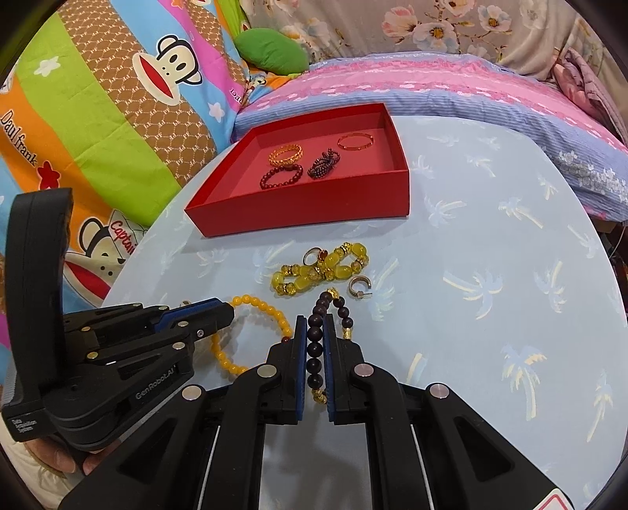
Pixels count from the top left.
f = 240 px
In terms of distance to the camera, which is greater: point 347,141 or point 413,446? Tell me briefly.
Looks like point 347,141.
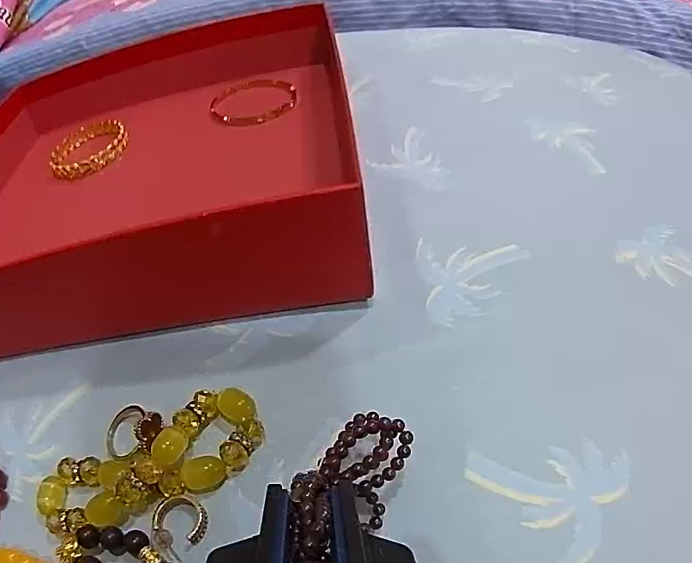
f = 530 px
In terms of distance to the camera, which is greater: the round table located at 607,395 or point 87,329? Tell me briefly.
Looks like point 87,329.
